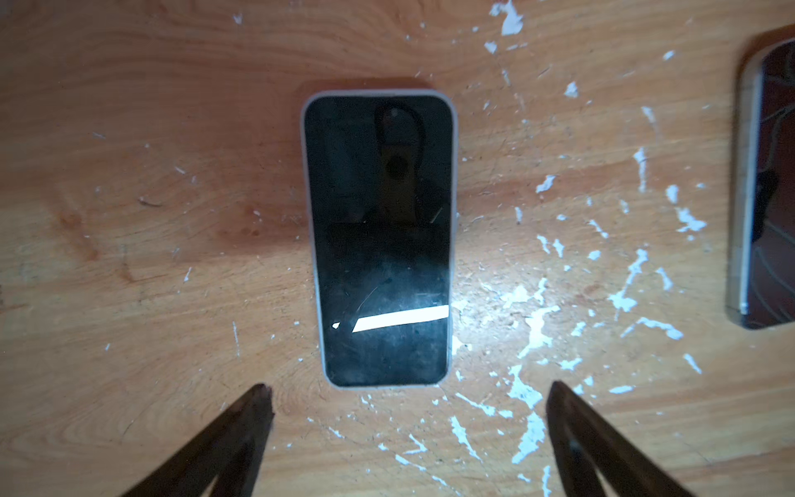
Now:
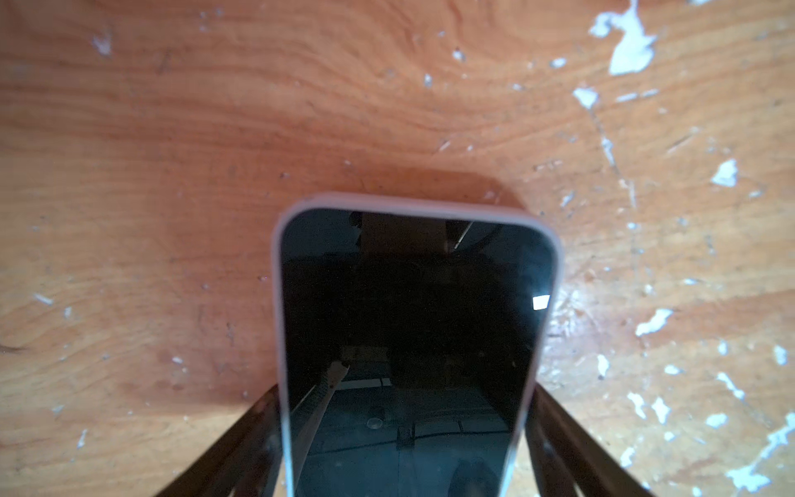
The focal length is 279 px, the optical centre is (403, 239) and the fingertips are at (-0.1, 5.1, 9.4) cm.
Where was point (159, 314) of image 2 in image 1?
[249, 180]
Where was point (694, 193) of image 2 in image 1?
[556, 101]
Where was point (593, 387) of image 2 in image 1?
[515, 231]
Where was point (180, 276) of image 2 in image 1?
[264, 154]
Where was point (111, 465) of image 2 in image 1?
[204, 296]
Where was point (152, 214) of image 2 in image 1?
[252, 114]
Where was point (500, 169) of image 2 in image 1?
[448, 87]
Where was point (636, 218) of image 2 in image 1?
[526, 117]
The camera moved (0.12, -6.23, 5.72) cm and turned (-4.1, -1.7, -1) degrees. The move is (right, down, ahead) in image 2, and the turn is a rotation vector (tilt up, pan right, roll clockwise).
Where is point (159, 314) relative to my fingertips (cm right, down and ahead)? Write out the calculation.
In image 1: (249, 180)
Lens distortion: small
With the camera's turn undone = (249, 180) rotated by (4.1, 1.7, 1) degrees = (258, 157)
Shift in y = 157 − 314 = -157 px
Pixels from centre = 157 − 239 = -82 px
Depth = (focal length × move down − pixels from centre × move ahead) / shift = (279 × (-6.23) − (-82) × 5.72) / (-157) = (-1738.17 − (-469.04)) / (-157) = -1269.13 / (-157) = 8.1 cm
Right of the camera ≈ -7.1 cm
Down from the camera ≈ 2.0 cm
Offset = (right, down, depth) − fingertips = (-7.1, 2.0, 8.1) − (-0.1, 5.1, 9.4) = (-7.0, -3.1, -1.3) cm
Between the fingers? no
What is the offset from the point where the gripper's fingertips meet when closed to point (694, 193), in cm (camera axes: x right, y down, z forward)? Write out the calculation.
In image 1: (556, 101)
Lens distortion: small
With the camera's turn undone = (556, 101) rotated by (4.1, 1.7, 1) degrees = (576, 75)
Shift in x = 576 − 694 = -118 px
Pixels from centre = 576 − 403 = 173 px
Depth = (focal length × move right − pixels from centre × move ahead) / shift = (279 × 0.12 − 173 × 5.72) / (-118) = (33.48 − 989.56) / (-118) = -956.08 / (-118) = 8.1 cm
Right of the camera = (x − centre x) × depth / focal length = (694 − 403) × 8.1 / 279 = 8.4 cm
Down from the camera = (y − centre y) × depth / focal length = (193 − 239) × 8.1 / 279 = -1.3 cm
Offset = (right, down, depth) − fingertips = (8.4, -1.3, 8.1) − (-0.1, 5.1, 9.4) = (8.5, -6.4, -1.3) cm
Between the fingers? no
